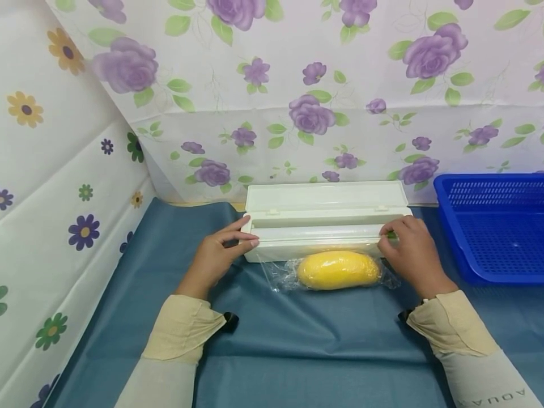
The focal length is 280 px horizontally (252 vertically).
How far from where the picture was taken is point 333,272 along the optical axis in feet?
1.54

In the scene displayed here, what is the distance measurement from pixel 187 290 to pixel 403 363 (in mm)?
358

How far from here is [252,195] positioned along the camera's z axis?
0.59 metres

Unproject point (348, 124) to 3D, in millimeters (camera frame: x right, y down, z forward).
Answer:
(140, -162, 494)

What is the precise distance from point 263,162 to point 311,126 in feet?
0.44

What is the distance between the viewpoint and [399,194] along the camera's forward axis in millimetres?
548

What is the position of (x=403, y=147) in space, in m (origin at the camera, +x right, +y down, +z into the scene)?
(0.262, -0.124, 0.526)

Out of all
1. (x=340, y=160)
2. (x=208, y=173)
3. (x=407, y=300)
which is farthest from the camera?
(x=208, y=173)

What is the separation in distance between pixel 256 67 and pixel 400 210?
39.2cm

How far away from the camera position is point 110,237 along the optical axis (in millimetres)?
529

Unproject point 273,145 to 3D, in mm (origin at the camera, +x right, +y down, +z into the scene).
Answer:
(5, -127, 547)

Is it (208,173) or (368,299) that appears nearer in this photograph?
(368,299)

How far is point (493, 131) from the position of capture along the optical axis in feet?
1.53

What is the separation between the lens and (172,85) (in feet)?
1.52

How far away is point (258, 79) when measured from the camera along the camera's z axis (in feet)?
1.47

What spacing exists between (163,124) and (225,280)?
0.34m

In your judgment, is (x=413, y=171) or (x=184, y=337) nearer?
(x=184, y=337)

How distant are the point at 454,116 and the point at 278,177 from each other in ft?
1.19

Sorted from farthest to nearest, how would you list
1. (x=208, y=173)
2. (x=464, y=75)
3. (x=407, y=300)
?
(x=208, y=173), (x=407, y=300), (x=464, y=75)

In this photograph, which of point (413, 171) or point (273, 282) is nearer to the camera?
point (273, 282)

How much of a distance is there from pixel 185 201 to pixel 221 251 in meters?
0.28

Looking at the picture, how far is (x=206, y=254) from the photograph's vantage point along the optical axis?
0.46 meters

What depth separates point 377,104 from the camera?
0.45 meters
